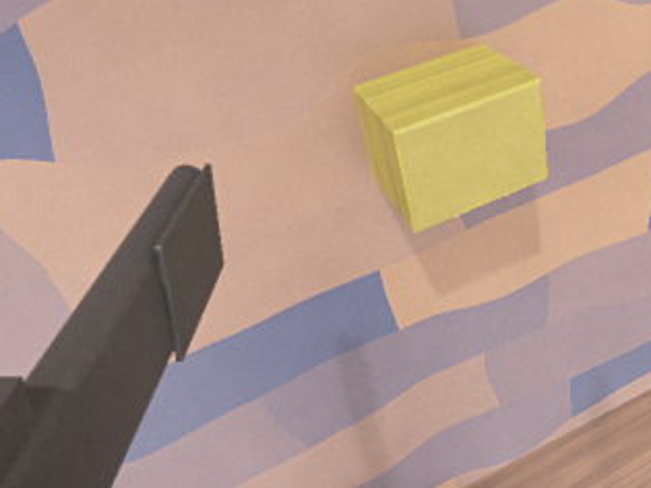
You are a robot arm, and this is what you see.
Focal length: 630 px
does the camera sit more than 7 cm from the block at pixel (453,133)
yep
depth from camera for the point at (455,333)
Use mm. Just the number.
252
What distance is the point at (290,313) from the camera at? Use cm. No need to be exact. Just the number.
22
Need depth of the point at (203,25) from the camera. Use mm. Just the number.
162
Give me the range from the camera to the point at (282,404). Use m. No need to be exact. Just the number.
0.24
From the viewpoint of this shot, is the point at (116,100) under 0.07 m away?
nope
